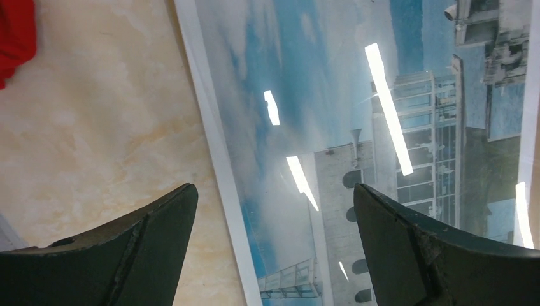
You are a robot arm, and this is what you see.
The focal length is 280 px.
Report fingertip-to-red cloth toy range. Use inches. 8.2
